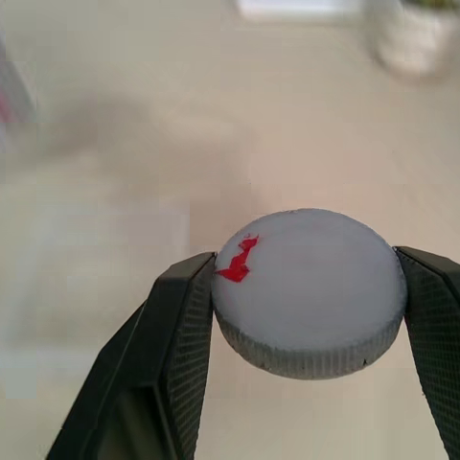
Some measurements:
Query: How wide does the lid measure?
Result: Approx. 4.6 cm
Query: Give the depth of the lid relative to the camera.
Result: Approx. 8.7 cm
